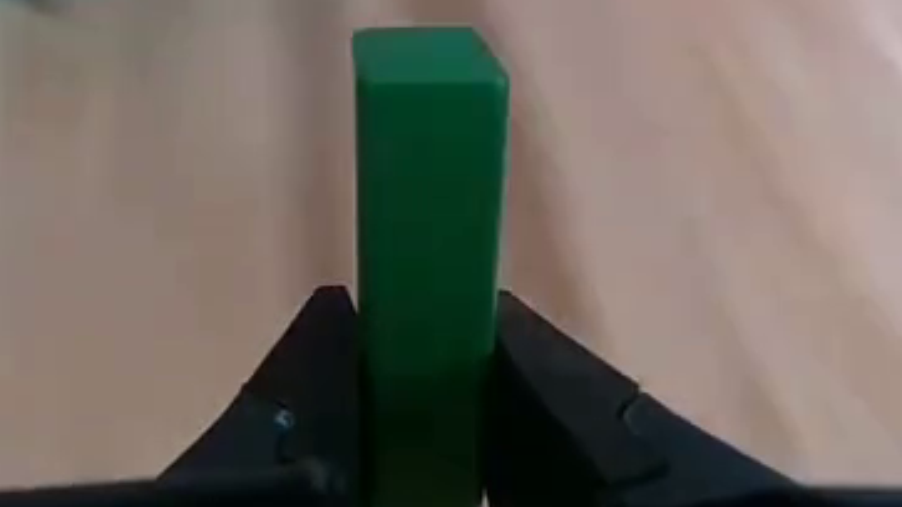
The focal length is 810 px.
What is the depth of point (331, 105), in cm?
28.9
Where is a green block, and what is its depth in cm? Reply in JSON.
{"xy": [426, 165], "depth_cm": 7.6}
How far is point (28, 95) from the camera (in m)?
0.300
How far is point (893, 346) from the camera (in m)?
0.230
